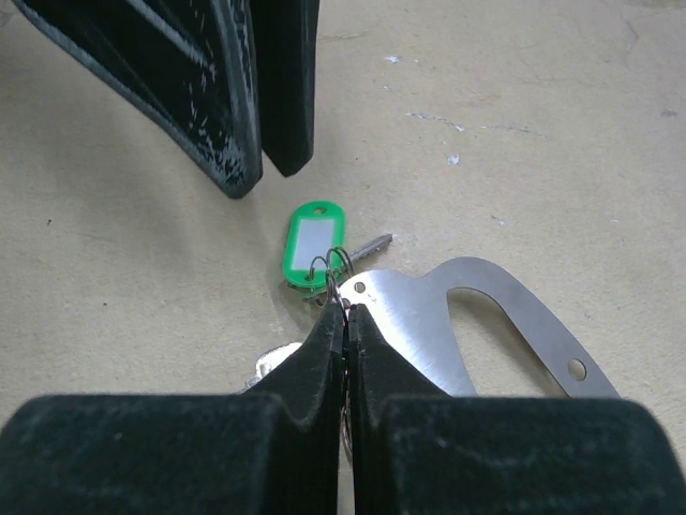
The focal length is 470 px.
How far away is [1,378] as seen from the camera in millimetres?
156

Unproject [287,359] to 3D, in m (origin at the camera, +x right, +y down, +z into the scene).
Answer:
(-0.011, 0.021, 0.096)

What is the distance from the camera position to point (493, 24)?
274mm

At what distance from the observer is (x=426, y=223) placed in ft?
0.67

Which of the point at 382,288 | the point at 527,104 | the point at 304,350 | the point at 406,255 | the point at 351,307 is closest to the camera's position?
the point at 304,350

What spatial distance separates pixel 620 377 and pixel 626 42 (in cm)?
21.4

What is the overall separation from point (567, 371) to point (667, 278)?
0.251 ft

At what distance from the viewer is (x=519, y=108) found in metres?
0.24

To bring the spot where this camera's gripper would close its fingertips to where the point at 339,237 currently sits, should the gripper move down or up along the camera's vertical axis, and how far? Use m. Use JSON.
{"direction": "up", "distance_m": 0.025}

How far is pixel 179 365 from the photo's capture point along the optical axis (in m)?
0.17

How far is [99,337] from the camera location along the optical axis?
0.545 feet

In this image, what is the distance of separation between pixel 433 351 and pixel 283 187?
9.5 centimetres

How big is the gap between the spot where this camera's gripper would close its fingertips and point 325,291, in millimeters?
26

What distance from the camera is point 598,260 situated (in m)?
0.20

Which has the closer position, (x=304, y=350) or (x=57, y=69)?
(x=304, y=350)

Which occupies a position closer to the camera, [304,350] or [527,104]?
[304,350]

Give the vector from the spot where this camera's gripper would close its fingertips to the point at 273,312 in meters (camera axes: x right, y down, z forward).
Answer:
(-0.027, 0.003, 0.028)

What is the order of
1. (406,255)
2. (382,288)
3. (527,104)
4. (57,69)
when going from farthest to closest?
1. (527,104)
2. (57,69)
3. (406,255)
4. (382,288)

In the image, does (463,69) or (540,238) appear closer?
(540,238)

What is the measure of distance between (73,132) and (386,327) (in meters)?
0.16

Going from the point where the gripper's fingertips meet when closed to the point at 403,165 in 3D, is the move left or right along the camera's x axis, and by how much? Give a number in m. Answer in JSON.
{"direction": "right", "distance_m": 0.027}

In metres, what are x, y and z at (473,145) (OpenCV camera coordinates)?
(0.064, -0.055, 0.227)

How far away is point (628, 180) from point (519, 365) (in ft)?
0.39

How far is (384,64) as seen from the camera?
0.810 feet

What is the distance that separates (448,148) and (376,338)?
14.2 centimetres

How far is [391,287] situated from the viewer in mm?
165

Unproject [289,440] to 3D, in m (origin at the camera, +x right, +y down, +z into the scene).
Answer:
(-0.005, 0.016, 0.041)
